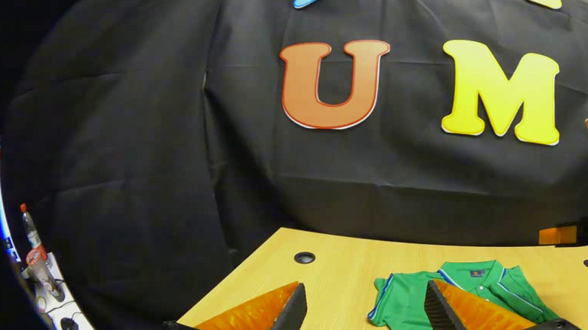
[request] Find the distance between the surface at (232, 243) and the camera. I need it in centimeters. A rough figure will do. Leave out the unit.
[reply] 80
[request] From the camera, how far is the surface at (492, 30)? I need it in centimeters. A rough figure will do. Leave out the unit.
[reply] 39
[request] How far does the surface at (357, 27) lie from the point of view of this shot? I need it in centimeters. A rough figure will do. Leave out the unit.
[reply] 57
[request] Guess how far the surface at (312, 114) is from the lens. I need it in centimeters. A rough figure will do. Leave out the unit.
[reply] 64
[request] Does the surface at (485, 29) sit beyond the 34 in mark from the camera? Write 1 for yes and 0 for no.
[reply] 0
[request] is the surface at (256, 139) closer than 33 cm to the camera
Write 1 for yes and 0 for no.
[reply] 0
